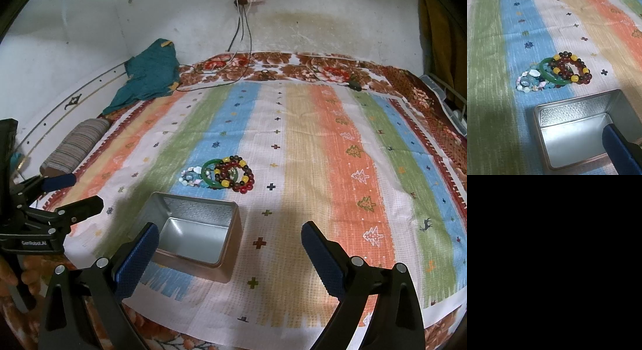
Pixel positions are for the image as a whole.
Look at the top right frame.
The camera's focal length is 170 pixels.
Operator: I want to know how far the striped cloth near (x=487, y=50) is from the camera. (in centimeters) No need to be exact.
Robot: Around 37 cm
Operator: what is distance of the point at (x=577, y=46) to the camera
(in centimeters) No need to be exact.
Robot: Around 41 cm
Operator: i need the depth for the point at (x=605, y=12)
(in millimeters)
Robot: Around 528 mm
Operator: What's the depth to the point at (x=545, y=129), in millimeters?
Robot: Around 274 mm
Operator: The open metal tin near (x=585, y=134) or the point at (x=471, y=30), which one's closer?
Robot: The open metal tin near (x=585, y=134)
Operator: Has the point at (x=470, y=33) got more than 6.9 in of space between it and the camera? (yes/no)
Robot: Yes
